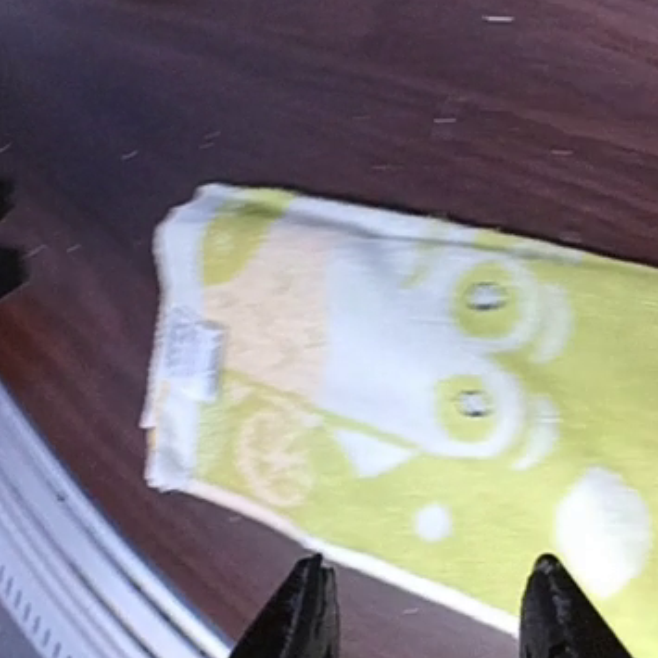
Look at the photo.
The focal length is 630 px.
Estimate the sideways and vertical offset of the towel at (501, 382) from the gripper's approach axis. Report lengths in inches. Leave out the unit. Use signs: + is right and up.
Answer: (0.9, -1.1)
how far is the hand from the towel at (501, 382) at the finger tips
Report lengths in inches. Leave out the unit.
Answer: 4.0
